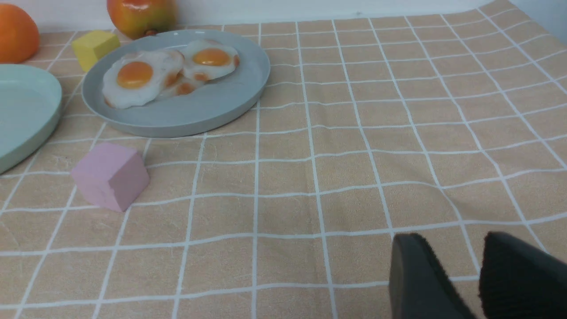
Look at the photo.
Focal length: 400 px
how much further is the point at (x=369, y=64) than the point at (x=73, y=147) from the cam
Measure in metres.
0.092
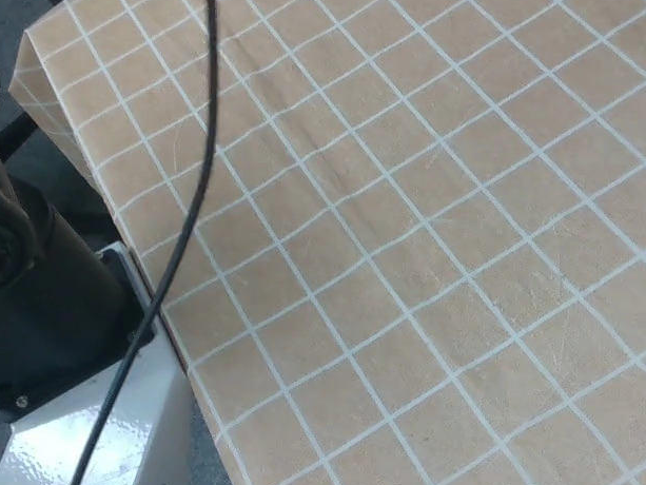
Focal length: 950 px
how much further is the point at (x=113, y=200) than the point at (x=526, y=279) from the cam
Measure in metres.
0.153
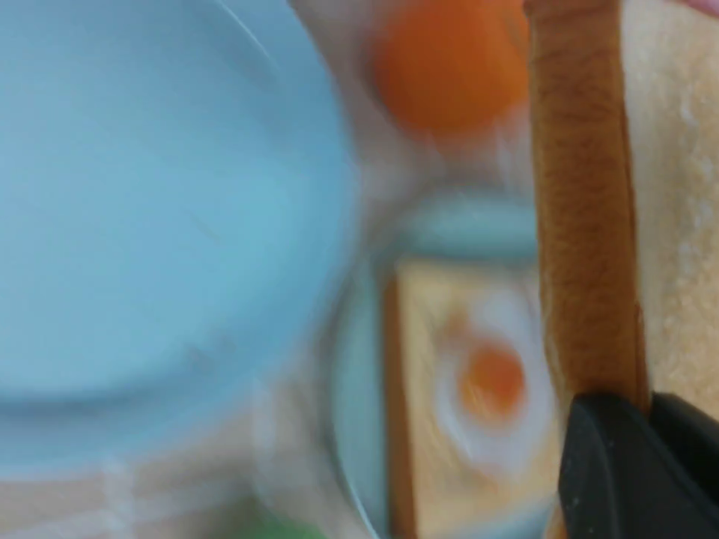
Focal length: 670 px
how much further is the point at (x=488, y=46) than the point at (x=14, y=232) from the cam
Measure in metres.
0.077
